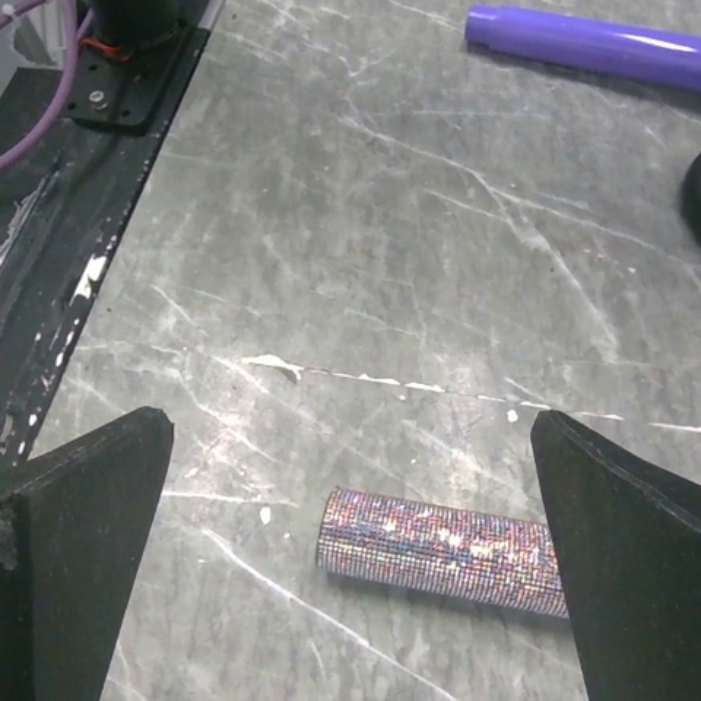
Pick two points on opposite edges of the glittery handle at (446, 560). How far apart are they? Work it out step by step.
True size ≈ 3.8 cm
Endpoints: (440, 593), (456, 508)
Size in pixels = √((456 − 440)² + (593 − 508)²) = 86 px
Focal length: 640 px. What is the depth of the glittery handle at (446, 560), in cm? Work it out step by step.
Distance from the camera = focal length × true size ÷ size in pixels = 640 × 3.8 ÷ 86 = 28.3 cm
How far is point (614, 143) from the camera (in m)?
0.443
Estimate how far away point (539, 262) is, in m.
0.397
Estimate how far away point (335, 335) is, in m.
0.373
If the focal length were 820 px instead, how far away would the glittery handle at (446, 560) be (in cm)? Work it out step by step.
Distance from the camera = focal length × true size ÷ size in pixels = 820 × 3.8 ÷ 86 = 36.2 cm
